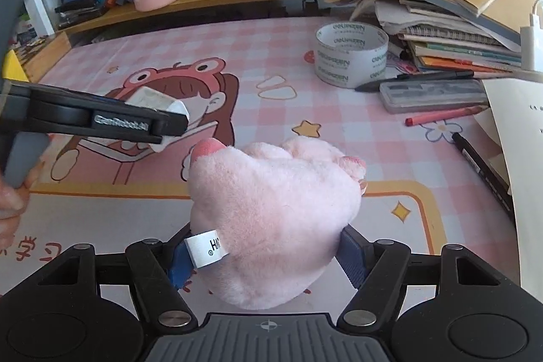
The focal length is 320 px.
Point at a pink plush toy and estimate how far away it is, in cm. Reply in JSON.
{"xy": [279, 207], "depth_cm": 11.2}
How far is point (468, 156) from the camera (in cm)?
22.3
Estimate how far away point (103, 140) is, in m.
0.305
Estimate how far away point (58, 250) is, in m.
0.211
